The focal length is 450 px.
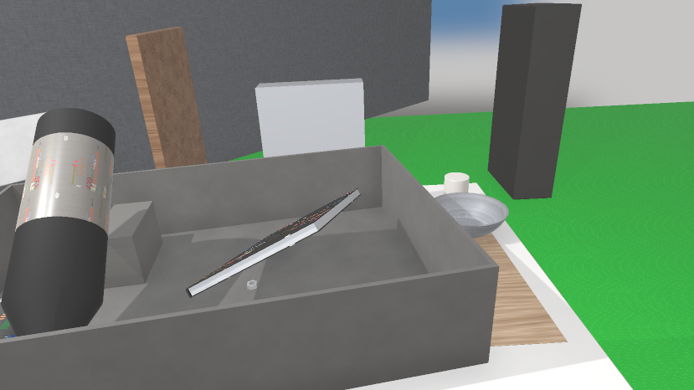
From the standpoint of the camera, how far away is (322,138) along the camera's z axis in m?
2.760

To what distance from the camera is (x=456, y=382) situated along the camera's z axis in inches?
17.73

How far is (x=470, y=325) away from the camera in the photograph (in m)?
0.446

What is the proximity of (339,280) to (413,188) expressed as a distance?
16.5 cm

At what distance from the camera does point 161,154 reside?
166.8 cm

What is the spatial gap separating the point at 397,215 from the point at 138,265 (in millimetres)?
395

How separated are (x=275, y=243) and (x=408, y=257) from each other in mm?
267

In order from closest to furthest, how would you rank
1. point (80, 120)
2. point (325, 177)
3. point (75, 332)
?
point (75, 332) → point (80, 120) → point (325, 177)

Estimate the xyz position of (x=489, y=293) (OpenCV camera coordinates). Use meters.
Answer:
(0.138, 0.096, 0.434)

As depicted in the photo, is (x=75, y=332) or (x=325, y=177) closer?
(x=75, y=332)

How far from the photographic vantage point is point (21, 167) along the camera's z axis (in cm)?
204.6

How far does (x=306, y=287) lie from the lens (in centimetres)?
60.3

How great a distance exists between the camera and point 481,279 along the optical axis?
0.426 m

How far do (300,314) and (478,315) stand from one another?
17.7 centimetres

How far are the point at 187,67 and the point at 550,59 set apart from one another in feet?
6.538

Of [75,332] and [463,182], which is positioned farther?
[463,182]

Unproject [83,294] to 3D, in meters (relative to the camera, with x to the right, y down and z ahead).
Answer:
(-0.260, 0.098, 0.436)

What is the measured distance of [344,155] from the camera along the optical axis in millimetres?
771

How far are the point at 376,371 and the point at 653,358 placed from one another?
1.694m

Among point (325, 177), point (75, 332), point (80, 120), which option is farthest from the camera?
point (325, 177)

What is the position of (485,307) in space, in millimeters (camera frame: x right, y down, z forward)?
(136, 111, 441)

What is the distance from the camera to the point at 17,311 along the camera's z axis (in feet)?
1.351
